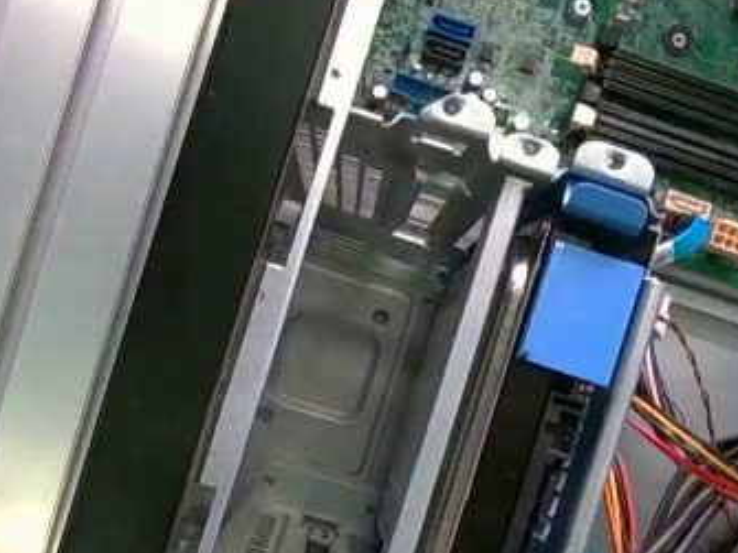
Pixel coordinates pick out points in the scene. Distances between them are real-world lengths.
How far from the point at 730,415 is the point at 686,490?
2.77 inches

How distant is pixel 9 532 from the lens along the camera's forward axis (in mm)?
330

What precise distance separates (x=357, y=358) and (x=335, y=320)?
17 mm

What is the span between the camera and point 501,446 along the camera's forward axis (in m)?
0.184

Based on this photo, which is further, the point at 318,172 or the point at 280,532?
the point at 280,532

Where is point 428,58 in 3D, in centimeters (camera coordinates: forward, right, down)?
(32.6, 2.2, -7.9)

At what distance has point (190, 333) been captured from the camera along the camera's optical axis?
16.4cm

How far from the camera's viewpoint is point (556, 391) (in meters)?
0.185

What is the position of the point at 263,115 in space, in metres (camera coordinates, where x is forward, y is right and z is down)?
(0.167, -0.019, -0.030)

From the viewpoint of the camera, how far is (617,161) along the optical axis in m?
0.187

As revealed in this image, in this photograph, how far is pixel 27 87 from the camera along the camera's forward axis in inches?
13.51

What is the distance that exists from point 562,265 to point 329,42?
0.212 feet

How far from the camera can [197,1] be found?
34.9 centimetres

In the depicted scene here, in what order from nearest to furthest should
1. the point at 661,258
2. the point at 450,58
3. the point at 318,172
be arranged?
the point at 318,172 → the point at 661,258 → the point at 450,58

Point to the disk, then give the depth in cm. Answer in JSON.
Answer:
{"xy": [525, 470], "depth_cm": 18.3}

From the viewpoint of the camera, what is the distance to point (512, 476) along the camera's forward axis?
0.602ft

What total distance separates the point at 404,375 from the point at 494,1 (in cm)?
14.5

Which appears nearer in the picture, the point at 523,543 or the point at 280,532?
the point at 523,543
